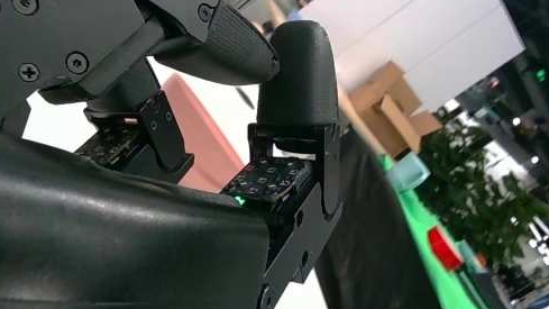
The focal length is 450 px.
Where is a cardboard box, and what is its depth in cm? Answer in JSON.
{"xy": [385, 102], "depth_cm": 227.3}
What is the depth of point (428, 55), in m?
2.557
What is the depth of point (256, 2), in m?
2.303
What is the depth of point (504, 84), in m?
4.603
